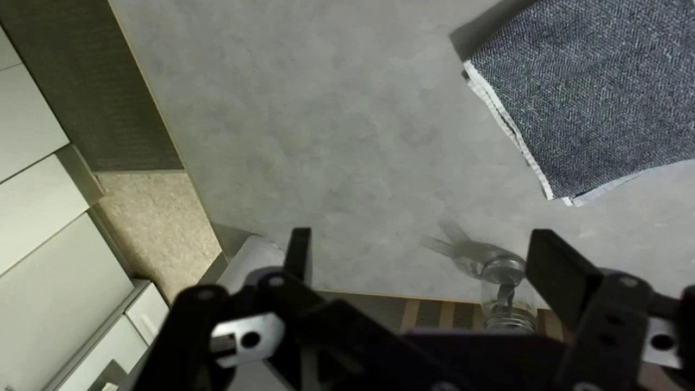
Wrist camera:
[request] Which of the spot at [448, 316] or the spot at [254, 330] is the shorter distance from the camera?
[reply] The spot at [254, 330]
[request] Are the camera and the spot at [38, 72] separated by more than 48 inches?
[reply] Yes
[request] between the spot at [546, 341] and the spot at [628, 205] which is further from camera
[reply] The spot at [628, 205]
